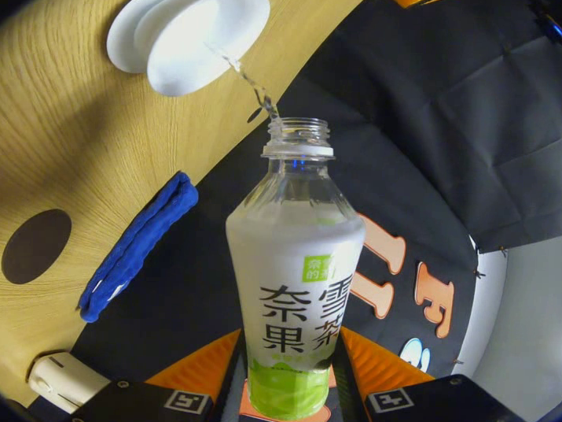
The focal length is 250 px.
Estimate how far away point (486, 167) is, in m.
0.801
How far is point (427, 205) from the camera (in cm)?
97.7
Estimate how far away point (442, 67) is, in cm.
60.8
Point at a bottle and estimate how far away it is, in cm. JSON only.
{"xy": [293, 226], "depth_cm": 8.4}
